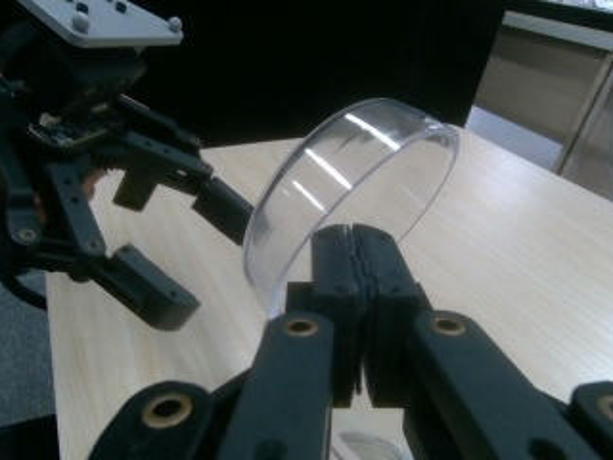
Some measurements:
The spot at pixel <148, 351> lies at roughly 258mm from the camera.
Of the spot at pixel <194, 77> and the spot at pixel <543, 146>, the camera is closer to the spot at pixel <194, 77>.
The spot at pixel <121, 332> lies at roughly 268mm from the camera.
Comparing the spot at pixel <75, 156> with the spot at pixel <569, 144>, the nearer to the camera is the spot at pixel <75, 156>.
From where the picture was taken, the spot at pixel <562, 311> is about 325mm away.
